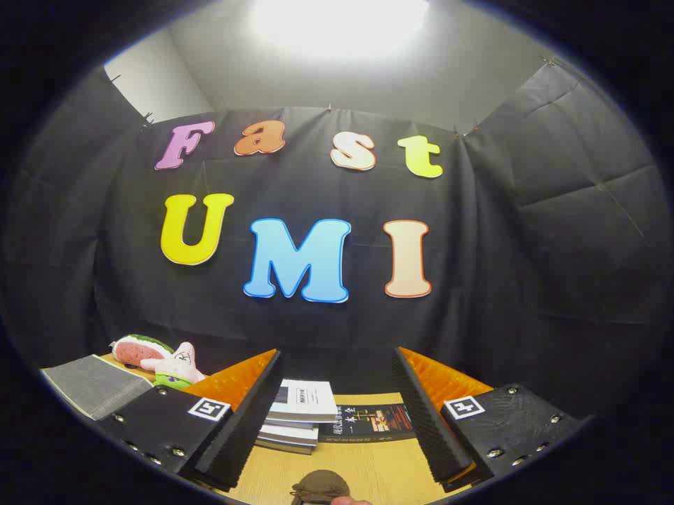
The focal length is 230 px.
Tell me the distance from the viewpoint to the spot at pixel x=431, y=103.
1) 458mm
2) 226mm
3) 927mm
3) 927mm
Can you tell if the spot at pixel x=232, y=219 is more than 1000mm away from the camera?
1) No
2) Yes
1) No
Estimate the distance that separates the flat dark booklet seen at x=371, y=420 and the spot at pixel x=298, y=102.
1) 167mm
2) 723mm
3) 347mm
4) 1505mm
4) 1505mm
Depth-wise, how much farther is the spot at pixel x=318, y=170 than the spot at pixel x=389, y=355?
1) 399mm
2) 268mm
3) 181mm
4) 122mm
4) 122mm
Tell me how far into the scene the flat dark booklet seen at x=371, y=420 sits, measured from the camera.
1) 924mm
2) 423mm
2) 423mm
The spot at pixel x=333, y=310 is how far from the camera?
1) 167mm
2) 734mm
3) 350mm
2) 734mm
